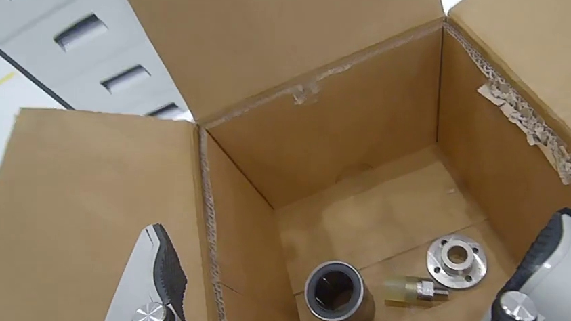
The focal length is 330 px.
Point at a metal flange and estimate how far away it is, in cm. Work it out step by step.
Location: (456, 259)
Edge pixels: (427, 261), (485, 261)
Size in pixels = 485 - 427 = 58 px
Real size ≈ 5.6 cm
Distance = focal length × real size / size in pixels = 330 × 5.6 / 58 = 31.9 cm
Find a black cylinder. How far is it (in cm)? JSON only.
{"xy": [338, 294], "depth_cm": 31.9}
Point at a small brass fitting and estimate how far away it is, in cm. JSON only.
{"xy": [410, 290], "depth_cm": 31.3}
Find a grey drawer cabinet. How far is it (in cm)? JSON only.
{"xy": [76, 26], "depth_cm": 65.4}
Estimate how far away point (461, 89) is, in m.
0.282
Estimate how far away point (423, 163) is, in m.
0.388
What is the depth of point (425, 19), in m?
0.272
